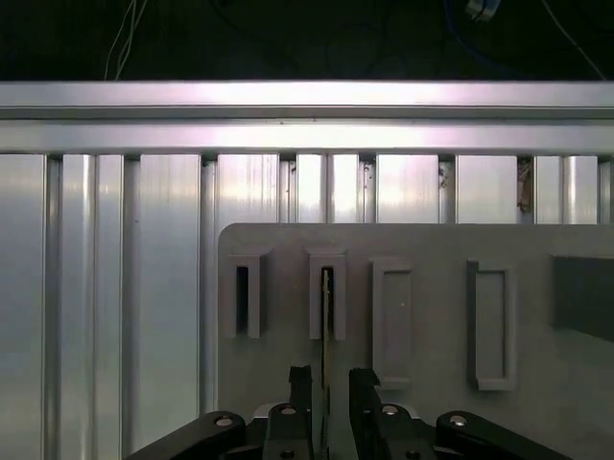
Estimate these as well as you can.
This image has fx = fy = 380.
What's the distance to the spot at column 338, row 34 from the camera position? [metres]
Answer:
Around 1.022 m.
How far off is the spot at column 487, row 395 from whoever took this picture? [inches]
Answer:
Close to 7.1 in.
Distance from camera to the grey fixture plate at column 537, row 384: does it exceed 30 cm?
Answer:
No
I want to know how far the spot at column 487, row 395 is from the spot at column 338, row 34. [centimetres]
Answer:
The distance is about 104.6 cm.
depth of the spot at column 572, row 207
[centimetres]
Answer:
The spot at column 572, row 207 sits about 18.8 cm away.
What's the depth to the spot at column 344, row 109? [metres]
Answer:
Maybe 0.191 m.
